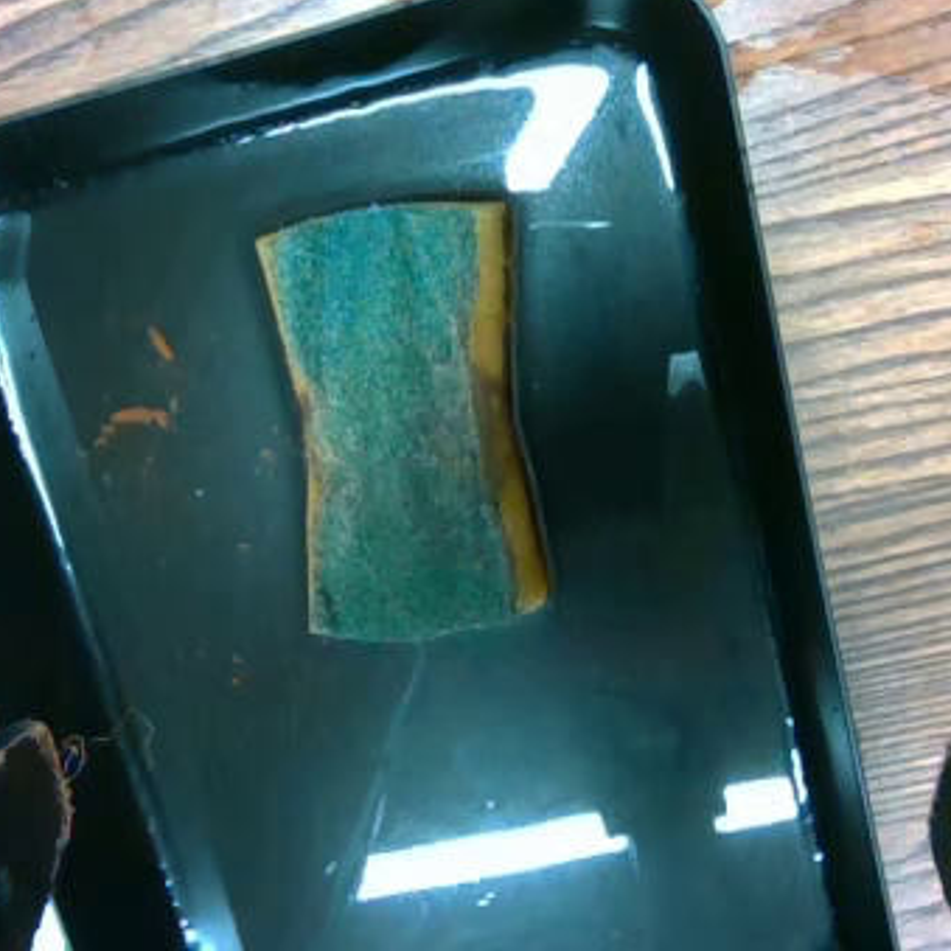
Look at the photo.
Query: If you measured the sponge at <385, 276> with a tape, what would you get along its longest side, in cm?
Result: Around 9.2 centimetres long.
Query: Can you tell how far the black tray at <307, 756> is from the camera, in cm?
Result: I'd say 24.2 centimetres.
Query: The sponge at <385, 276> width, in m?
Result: It measures about 0.047 metres.
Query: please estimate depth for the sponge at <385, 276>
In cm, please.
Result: 19.0 centimetres.
